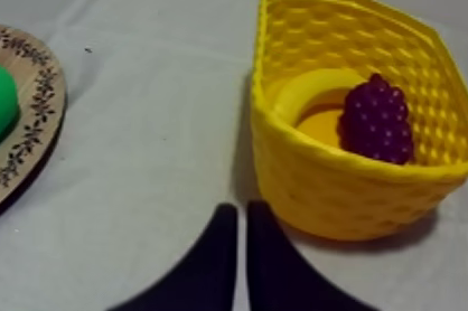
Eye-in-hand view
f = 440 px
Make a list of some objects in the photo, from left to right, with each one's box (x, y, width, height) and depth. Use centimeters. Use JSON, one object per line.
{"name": "yellow banana", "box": [273, 68, 92, 57], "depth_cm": 39.1}
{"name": "purple grape bunch", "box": [339, 73, 75, 91], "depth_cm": 36.4}

